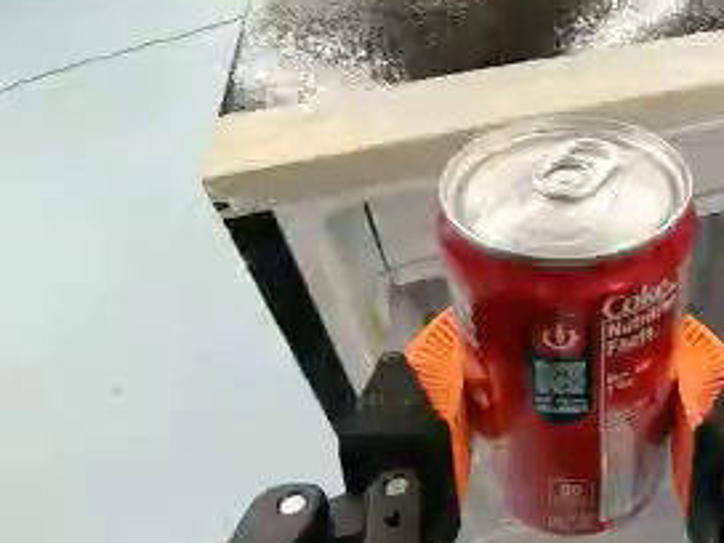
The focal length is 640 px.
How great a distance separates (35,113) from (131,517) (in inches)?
61.48

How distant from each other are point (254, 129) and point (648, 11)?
215mm

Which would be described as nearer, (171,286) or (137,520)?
(137,520)

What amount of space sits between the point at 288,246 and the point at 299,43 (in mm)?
129

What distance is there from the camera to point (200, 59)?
2.38 metres

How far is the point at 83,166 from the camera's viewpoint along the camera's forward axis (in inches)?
77.80

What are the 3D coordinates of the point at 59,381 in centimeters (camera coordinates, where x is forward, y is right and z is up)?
(138.3, -50.4, -19.0)

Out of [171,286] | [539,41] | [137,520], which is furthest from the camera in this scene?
[171,286]

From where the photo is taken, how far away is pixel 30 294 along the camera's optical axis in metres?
1.60

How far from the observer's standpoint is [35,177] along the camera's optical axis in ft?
6.50

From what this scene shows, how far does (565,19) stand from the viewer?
333 millimetres

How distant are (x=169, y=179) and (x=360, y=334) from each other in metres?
1.58

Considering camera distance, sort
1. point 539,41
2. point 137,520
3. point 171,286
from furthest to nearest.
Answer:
point 171,286 > point 137,520 > point 539,41

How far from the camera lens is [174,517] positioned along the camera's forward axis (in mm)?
1097

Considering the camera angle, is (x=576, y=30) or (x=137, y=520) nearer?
(x=576, y=30)

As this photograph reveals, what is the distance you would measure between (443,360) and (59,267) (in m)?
1.60

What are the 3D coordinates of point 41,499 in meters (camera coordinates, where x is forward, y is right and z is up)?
(1.193, -0.455, -0.338)

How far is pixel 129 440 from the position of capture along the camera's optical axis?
1.23m

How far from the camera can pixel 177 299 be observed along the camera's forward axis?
4.848 ft

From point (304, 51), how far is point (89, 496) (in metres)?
0.99

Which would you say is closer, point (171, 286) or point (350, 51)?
point (350, 51)

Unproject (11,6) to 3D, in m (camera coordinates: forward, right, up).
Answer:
(3.112, -1.363, 1.095)

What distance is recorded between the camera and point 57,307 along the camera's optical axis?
5.066 ft
